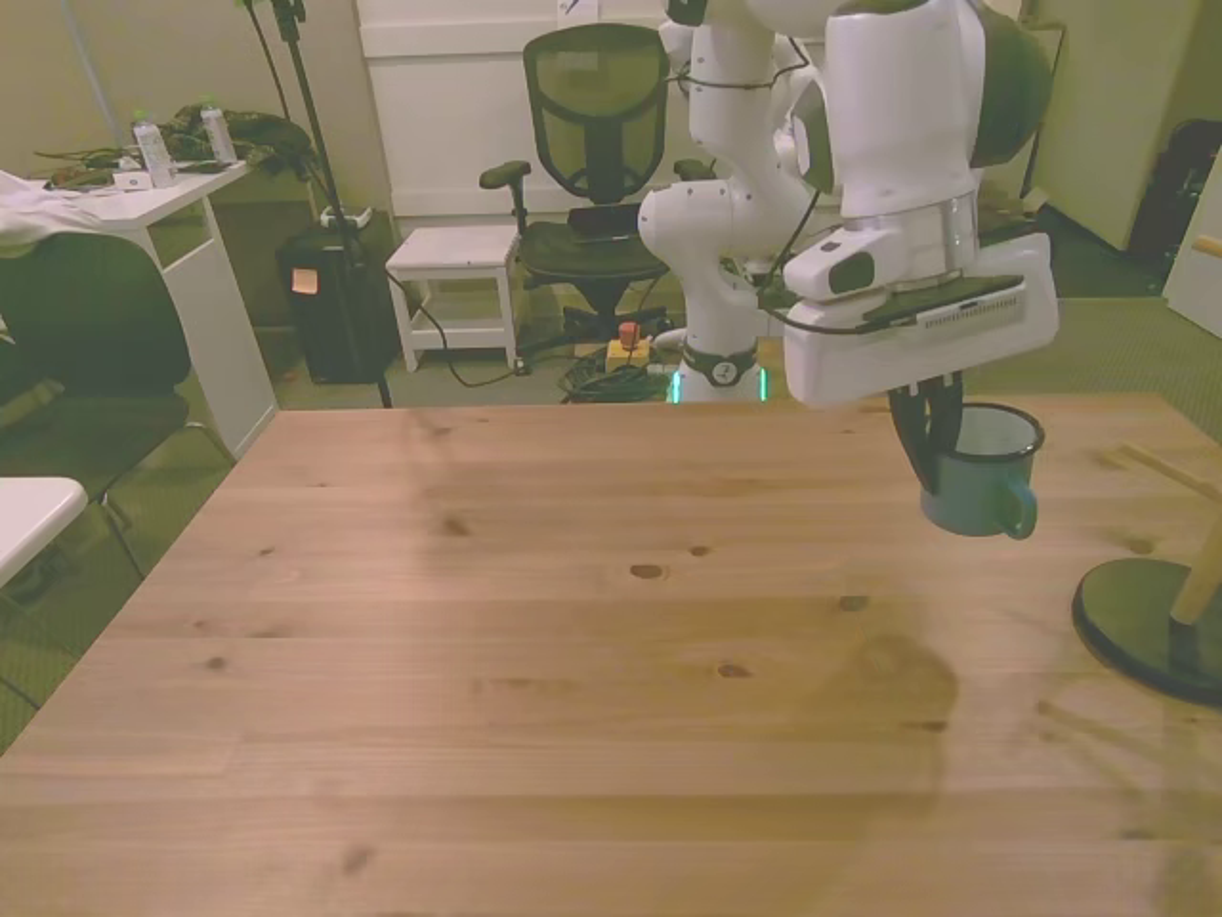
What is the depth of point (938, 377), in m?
0.557
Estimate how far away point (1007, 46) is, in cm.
52.2
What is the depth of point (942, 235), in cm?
48.6
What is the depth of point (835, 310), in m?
0.513
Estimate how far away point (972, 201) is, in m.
0.489
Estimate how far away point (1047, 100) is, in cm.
53.5
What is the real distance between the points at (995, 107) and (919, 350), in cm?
17.6
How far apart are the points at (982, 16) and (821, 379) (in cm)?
30.3
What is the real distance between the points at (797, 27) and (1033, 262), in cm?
33.1
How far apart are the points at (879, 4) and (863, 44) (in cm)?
2.6
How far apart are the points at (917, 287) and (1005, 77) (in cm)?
16.1
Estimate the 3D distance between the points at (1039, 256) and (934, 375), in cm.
10.5
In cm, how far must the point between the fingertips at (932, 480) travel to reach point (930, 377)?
9.0
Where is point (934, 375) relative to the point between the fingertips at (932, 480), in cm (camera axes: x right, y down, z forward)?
-1.7, -7.9, -4.4
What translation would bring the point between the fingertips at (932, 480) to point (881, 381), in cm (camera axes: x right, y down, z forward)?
-6.1, -7.4, -5.6
